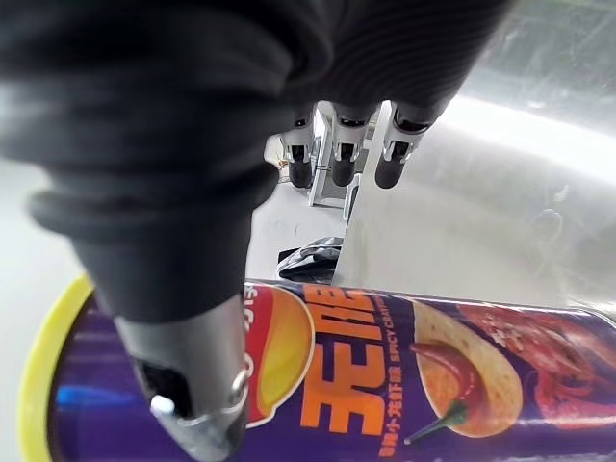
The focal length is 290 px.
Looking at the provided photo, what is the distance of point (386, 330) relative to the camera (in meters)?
0.09

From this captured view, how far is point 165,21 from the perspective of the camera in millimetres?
37

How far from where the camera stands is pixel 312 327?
0.290 ft

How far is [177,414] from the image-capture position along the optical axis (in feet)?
0.22

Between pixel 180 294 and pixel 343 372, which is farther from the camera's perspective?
pixel 343 372

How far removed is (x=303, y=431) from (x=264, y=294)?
0.04 metres

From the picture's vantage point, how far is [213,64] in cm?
4.2

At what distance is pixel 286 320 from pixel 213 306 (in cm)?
3.3

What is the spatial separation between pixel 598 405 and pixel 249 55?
0.451ft

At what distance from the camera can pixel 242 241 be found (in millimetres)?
60

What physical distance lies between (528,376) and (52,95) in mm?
132

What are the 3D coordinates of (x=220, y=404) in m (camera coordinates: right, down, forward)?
(-0.019, 0.038, 0.068)

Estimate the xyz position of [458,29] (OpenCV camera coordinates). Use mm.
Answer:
(34, -46, 62)

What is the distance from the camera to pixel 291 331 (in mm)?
87

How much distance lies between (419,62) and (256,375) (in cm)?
9.2

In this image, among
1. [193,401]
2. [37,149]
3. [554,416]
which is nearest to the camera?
[37,149]

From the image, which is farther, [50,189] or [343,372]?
[343,372]

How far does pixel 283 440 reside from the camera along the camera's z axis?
0.07 metres

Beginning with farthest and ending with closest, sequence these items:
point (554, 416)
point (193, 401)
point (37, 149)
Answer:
point (554, 416) → point (193, 401) → point (37, 149)

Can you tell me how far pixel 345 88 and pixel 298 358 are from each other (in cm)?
7.7

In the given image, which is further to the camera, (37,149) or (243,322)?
(243,322)

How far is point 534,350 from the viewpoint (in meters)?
0.10

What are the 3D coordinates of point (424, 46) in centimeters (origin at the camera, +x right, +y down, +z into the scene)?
(2.9, -4.5, 6.7)
